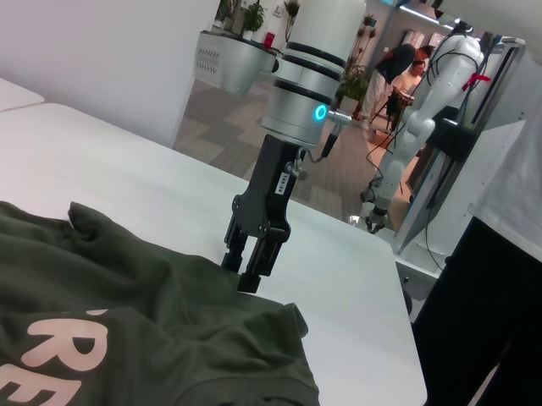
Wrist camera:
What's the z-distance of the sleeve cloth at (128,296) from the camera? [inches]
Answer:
The sleeve cloth at (128,296) sits about 16.1 inches away.
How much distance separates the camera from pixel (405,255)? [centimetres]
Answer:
Roughly 217.2 centimetres from the viewpoint.
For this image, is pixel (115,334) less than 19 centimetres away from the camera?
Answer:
No
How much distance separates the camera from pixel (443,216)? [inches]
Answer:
The camera is 81.6 inches from pixel (443,216).
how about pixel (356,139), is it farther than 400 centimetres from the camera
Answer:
Yes
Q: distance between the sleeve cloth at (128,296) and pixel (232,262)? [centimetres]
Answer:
Estimated: 13.6 centimetres.
